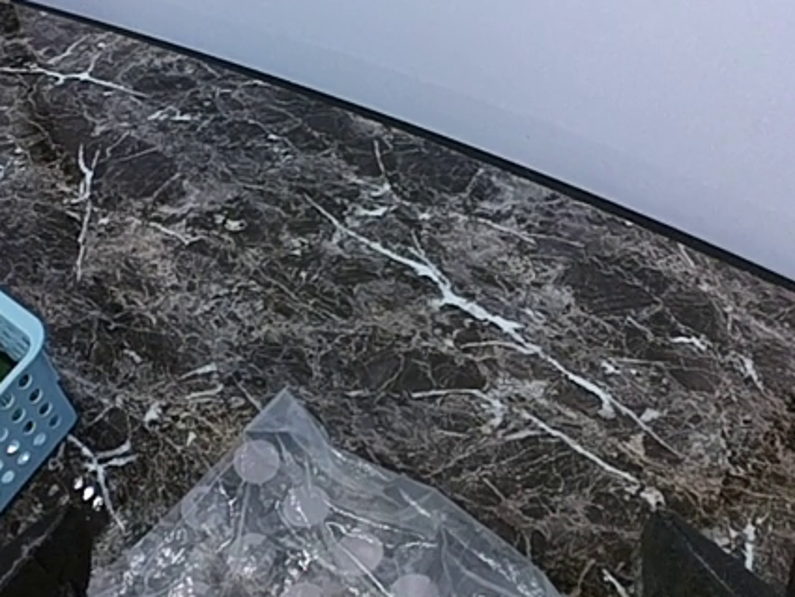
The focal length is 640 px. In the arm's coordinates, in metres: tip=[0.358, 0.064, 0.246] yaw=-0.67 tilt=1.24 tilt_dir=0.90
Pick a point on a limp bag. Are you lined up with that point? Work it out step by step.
Limp bag: pixel (307, 560)
Where the gripper would land, going straight down: below the picture
Error right in the picture ≈ -0.027 m
Error up in the picture ≈ 0.066 m
Picture right, in the arm's axes = (cos(yaw), sin(yaw)) = (cos(-0.67), sin(-0.67)) = (0.784, -0.621)
Picture up, in the arm's axes = (-sin(yaw), cos(yaw)) = (0.621, 0.784)
Move = error right * picture right + error up * picture up = -0.027 * (0.784, -0.621) + 0.066 * (0.621, 0.784) = (0.020, 0.069) m
New position = tip + move = (0.358, 0.064) + (0.020, 0.069) = (0.378, 0.133) m
Length of the move = sqrt(0.020^2 + 0.069^2) = 0.072 m
Lined up (within 0.02 m)? 0.072 >= 0.02, so no
